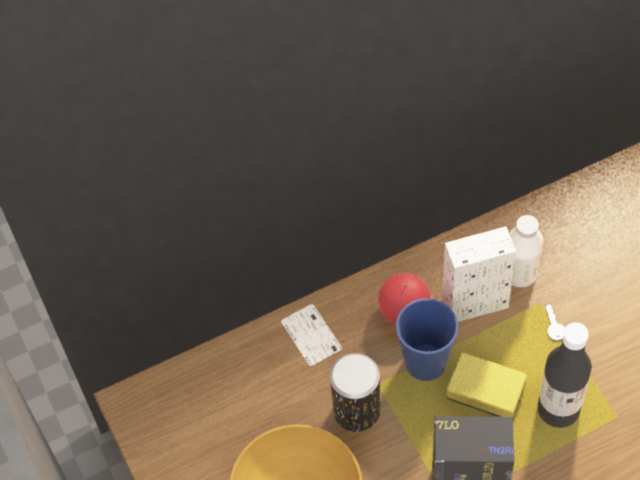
> Camera distance of the card at (311, 335)?
2.14 m
> Could you estimate how far the box at (473, 448) is from the camera?
1.85 m
> Along the viewing direction, how far away is the spot at (244, 409)?
2.09 m
> Between the spot at (403, 290) and the cup at (426, 335), how far is it?
0.07 m
